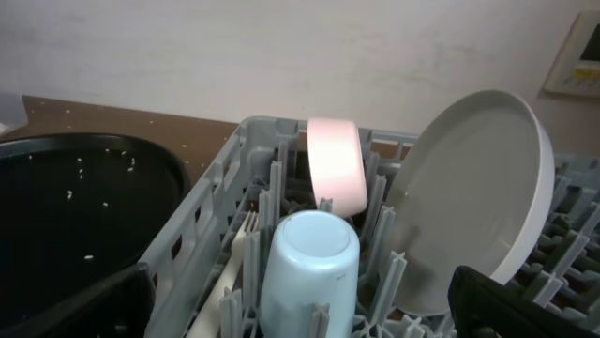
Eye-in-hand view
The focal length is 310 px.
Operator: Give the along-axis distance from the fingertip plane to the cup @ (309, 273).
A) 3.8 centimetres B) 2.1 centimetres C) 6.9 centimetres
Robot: C
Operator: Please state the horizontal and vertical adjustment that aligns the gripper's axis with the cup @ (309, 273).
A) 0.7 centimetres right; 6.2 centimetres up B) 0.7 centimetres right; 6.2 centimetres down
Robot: B
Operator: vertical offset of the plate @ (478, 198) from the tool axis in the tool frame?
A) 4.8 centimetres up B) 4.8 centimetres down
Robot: B
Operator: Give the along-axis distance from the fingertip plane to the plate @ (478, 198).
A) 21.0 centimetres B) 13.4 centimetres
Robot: B
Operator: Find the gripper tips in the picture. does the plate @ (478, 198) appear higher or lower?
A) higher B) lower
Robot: A
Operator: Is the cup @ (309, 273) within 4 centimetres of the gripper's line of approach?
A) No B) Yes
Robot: A
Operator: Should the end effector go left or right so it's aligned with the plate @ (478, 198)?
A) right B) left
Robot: A
